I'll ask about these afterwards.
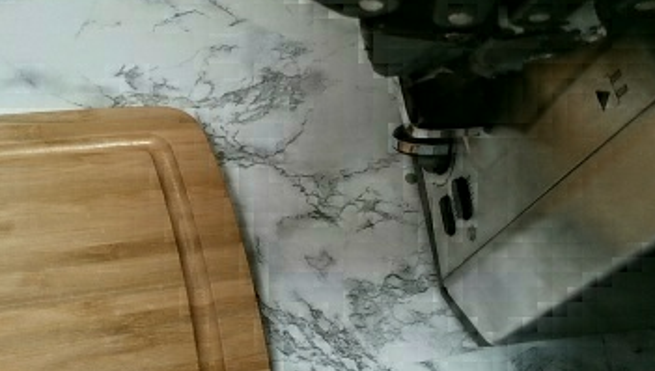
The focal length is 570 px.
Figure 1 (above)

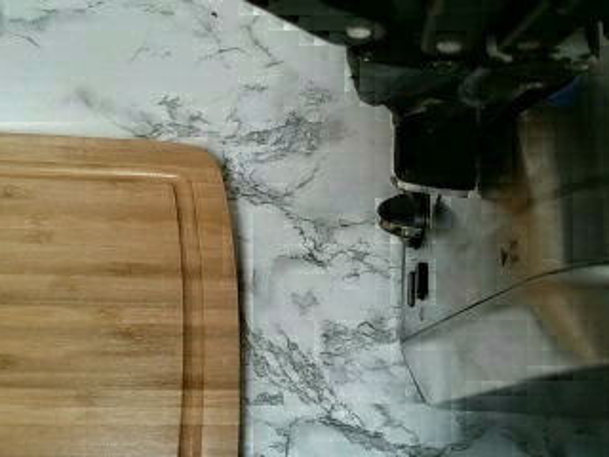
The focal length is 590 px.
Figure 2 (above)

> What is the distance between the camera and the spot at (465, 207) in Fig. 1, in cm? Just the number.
20.9
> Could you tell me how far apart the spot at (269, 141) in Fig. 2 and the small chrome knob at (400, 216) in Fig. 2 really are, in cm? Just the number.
10.8
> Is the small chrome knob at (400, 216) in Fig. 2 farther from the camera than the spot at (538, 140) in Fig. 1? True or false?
true
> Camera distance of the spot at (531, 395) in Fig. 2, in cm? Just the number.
29.5
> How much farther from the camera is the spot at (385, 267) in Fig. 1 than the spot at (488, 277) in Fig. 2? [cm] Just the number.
8.5
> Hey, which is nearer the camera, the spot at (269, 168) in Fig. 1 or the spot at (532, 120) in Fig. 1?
spot at (532, 120) in Fig. 1
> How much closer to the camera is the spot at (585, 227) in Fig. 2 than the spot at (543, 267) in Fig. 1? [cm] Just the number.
3.1
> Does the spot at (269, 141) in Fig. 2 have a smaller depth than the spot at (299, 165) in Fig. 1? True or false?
false
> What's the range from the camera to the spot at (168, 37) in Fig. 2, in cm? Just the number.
34.6
